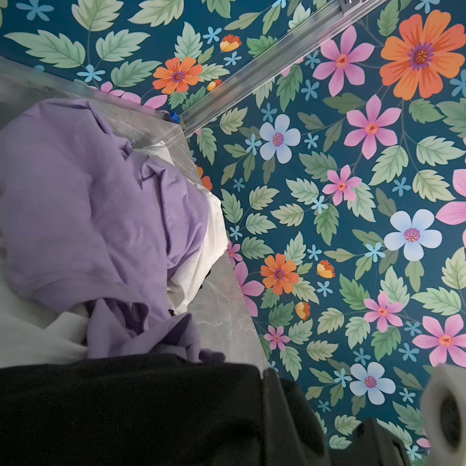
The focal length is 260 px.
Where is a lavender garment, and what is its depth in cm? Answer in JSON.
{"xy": [104, 217], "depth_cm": 25.6}
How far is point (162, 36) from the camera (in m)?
0.365
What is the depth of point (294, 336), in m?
0.591
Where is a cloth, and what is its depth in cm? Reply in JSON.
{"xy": [184, 284], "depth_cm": 34.4}
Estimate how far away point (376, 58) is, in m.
0.440
